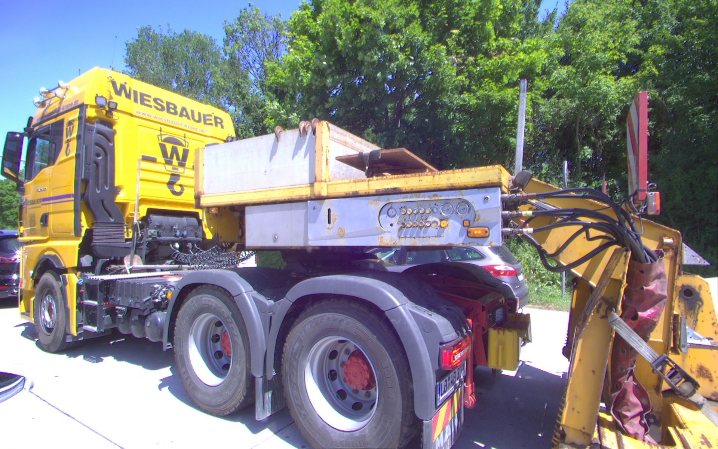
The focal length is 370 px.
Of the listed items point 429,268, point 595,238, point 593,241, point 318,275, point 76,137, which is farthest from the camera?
point 76,137

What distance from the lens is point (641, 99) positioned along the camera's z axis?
1.67 meters

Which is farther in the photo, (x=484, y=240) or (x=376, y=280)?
(x=376, y=280)

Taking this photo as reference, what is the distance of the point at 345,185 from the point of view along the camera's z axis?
2.39 m

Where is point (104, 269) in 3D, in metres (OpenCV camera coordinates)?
(-3.42, 0.50, 4.93)

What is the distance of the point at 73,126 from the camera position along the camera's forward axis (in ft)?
15.2

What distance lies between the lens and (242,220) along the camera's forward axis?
347cm

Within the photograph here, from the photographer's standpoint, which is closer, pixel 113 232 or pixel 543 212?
pixel 543 212

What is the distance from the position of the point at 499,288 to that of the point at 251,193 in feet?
8.31

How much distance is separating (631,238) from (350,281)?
277 centimetres

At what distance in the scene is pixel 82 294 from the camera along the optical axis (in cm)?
444

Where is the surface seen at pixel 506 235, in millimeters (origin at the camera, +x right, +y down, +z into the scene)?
(849, 21, 2118)

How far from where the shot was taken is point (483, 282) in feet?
12.3

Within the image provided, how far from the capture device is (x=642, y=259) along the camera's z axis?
1702mm

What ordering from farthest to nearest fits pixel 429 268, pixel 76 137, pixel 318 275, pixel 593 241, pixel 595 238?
pixel 76 137, pixel 429 268, pixel 318 275, pixel 593 241, pixel 595 238

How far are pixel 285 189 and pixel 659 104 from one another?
207 centimetres

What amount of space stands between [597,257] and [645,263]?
454 mm

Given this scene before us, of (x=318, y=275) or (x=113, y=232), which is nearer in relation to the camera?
(x=318, y=275)

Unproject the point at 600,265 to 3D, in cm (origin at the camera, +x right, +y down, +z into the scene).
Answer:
(123, 17, 188)

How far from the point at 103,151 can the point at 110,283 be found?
1623 millimetres

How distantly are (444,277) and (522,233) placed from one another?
6.05 feet

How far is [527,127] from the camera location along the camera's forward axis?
7.55ft

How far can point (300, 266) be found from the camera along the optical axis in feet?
10.9
